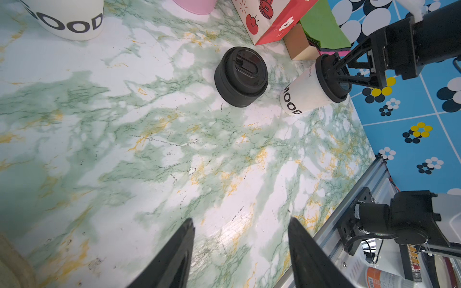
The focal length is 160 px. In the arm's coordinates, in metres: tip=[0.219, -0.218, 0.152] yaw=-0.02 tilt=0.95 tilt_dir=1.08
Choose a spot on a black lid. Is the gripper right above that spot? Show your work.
Black lid: at (240, 73)
Going straight down, the gripper lands at: (179, 210)
Gap right in the picture ≈ 0.058 m
Gap up in the picture ≈ 0.186 m
Picture right, in the arm's axes = (cos(yaw), sin(yaw)) = (cos(-0.02), sin(-0.02)) = (1.000, -0.020)
Picture up, in the arm's axes = (-sin(yaw), cos(yaw)) = (0.020, 1.000)
Move = gap right * picture right + gap up * picture up = 0.058 * (1.000, -0.020) + 0.186 * (0.020, 1.000) = (0.062, 0.185) m
Goal = tip + move = (0.219, -0.218) + (0.062, 0.185) = (0.281, -0.033) m
Distance to move = sqrt(0.062^2 + 0.185^2) = 0.195 m
Lined up (within 0.02 m)? 0.195 >= 0.02, so no
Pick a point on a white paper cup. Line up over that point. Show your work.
White paper cup: at (72, 19)
Going straight down, the gripper lands at: (179, 210)
Gap right in the picture ≈ -0.138 m
Gap up in the picture ≈ 0.178 m
Picture right, in the arm's axes = (cos(yaw), sin(yaw)) = (cos(-0.02), sin(-0.02)) = (1.000, -0.020)
Picture up, in the arm's axes = (-sin(yaw), cos(yaw)) = (0.020, 1.000)
Move = gap right * picture right + gap up * picture up = -0.138 * (1.000, -0.020) + 0.178 * (0.020, 1.000) = (-0.134, 0.181) m
Goal = tip + move = (0.219, -0.218) + (-0.134, 0.181) = (0.085, -0.037) m
Distance to move = sqrt((-0.134)^2 + 0.181^2) = 0.225 m
Already lined up (within 0.02 m)? 0.225 >= 0.02, so no
